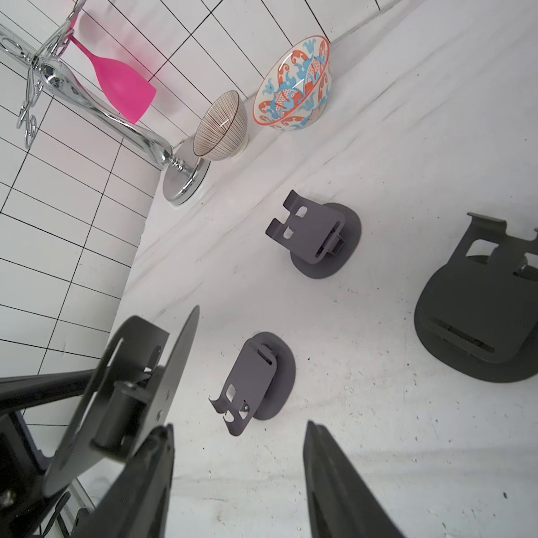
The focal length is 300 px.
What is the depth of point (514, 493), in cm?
17.6
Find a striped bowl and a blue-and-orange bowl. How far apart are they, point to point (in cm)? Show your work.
Striped bowl: at (219, 146), depth ≈ 48.2 cm
Blue-and-orange bowl: at (288, 96), depth ≈ 44.1 cm
Difference across the image ≈ 11.6 cm
Depth difference = 48.2 - 44.1 = 4.1 cm
Total distance = √(difference across the image² + depth difference²) = √(11.6² + 4.1²) = 12.3 cm
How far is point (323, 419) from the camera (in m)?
0.270
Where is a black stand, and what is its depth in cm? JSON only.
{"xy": [494, 307], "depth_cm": 19.4}
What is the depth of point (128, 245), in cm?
79.0
